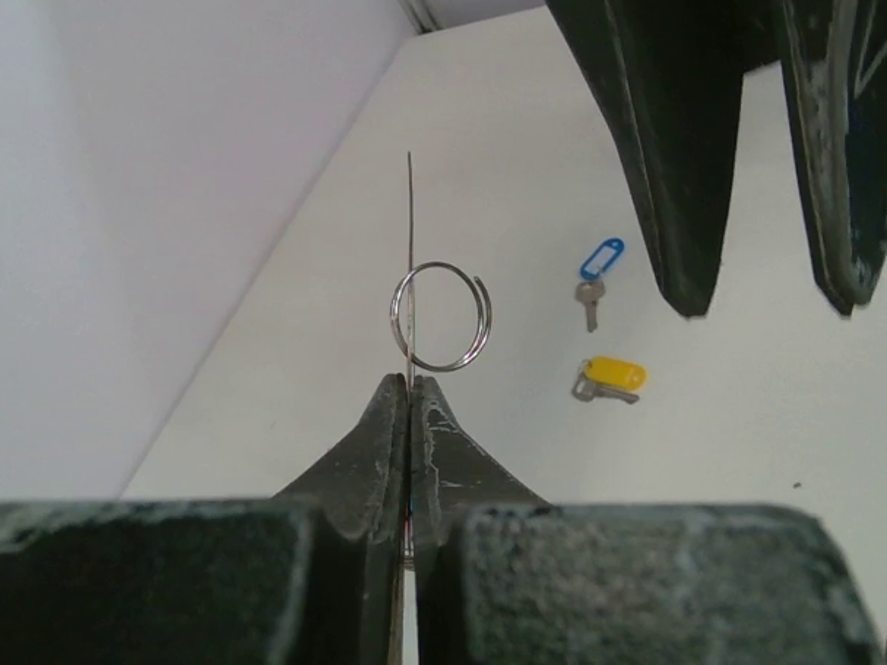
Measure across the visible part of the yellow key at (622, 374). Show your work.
True size ≈ 4.6 cm
Opposite edges: (585, 366), (645, 380)
Size in the image = √((645 − 585)² + (380 − 366)²) = 62 px
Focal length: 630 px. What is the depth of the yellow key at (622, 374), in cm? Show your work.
Distance from the camera = focal length × true size ÷ size in the image = 630 × 4.6 ÷ 62 = 46.7 cm
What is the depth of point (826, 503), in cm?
37.4
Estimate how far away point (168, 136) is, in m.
0.736
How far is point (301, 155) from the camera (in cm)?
88.8
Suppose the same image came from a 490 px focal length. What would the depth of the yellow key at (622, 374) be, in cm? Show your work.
Distance from the camera = focal length × true size ÷ size in the image = 490 × 4.6 ÷ 62 = 36.4 cm
